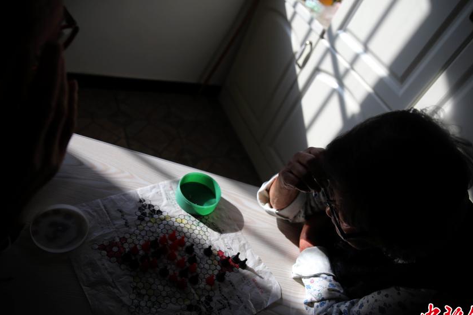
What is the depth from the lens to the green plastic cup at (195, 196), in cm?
106.0
